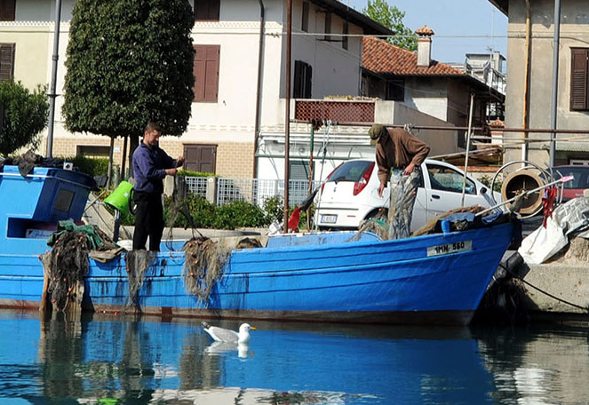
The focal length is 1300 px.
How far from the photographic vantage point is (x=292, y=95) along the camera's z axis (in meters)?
39.7

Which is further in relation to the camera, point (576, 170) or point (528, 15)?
point (528, 15)

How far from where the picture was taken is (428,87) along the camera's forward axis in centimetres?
5252

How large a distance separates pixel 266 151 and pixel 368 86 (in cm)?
1528

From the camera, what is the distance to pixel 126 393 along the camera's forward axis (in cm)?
1054

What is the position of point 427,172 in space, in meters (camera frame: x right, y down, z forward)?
(2.15, -0.48, 21.25)

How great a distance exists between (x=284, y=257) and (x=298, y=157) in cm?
1895

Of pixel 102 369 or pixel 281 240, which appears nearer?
pixel 102 369

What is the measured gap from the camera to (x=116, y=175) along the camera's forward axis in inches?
1328

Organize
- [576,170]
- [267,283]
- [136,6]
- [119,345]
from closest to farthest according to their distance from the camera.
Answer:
[119,345], [267,283], [576,170], [136,6]

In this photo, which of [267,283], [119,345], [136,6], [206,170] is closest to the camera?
[119,345]

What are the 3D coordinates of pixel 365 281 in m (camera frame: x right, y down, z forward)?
(0.93, 1.03, 17.07)

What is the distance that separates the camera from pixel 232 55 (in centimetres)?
3895

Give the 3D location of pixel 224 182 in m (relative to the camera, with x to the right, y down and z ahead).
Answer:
(-1.62, -0.46, 30.05)

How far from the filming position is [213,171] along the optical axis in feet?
127

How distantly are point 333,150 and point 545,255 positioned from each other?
58.5ft

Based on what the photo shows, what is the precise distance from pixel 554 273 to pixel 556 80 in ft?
45.8

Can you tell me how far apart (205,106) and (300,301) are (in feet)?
73.0

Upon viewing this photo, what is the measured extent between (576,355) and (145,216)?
611 cm

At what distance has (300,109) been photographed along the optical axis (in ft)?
126

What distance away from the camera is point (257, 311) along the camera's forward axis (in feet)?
58.0

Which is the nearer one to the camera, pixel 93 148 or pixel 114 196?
pixel 114 196

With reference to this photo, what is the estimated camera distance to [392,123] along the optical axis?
36.3 m
